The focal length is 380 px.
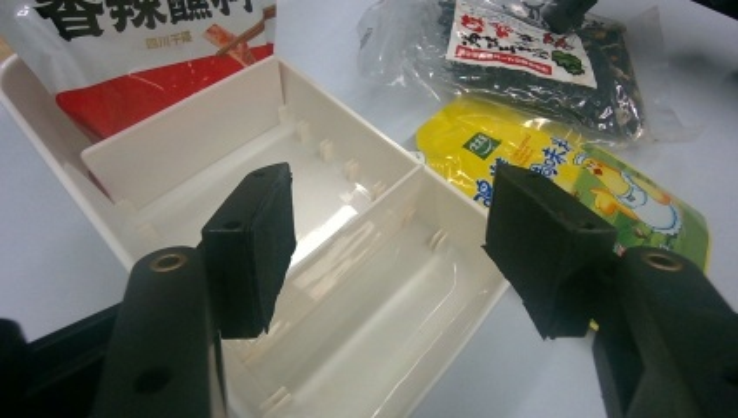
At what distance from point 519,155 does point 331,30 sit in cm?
21.6

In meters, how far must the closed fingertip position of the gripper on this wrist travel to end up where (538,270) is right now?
0.044

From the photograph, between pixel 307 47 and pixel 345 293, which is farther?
pixel 307 47

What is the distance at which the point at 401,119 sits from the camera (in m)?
0.304

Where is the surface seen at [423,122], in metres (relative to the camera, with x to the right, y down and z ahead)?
(0.044, -0.070, 0.304)

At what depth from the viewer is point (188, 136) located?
0.229m

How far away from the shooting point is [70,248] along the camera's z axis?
22.4cm

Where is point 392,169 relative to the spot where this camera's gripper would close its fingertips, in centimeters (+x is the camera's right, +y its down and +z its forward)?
(1.0, -1.9, 12.0)

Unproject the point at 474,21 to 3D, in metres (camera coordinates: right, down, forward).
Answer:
(0.097, -0.173, 0.346)

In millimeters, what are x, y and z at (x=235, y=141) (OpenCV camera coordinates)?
(-92, -47, 262)

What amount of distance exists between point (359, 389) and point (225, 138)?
17.7 centimetres

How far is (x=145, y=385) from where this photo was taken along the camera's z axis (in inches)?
2.03

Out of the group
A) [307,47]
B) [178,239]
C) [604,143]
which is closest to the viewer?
[178,239]

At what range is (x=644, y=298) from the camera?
6.4 centimetres

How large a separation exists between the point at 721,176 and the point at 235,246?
1.256 ft

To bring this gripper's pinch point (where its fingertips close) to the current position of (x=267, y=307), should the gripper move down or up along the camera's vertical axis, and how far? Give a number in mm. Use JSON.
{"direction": "down", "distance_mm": 27}

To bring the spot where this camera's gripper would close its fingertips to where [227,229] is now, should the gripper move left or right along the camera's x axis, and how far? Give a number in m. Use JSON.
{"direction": "left", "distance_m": 0.034}

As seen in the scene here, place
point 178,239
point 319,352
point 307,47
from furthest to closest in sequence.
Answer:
1. point 307,47
2. point 178,239
3. point 319,352

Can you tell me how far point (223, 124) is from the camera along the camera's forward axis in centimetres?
24.4

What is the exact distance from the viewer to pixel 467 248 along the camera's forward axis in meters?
0.218

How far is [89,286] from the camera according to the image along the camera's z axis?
21.3 centimetres

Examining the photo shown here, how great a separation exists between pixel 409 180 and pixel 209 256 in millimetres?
137

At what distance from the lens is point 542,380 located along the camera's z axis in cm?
20.4

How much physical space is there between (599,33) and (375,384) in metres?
0.371

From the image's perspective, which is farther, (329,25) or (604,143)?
(329,25)

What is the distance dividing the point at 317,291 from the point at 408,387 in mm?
68
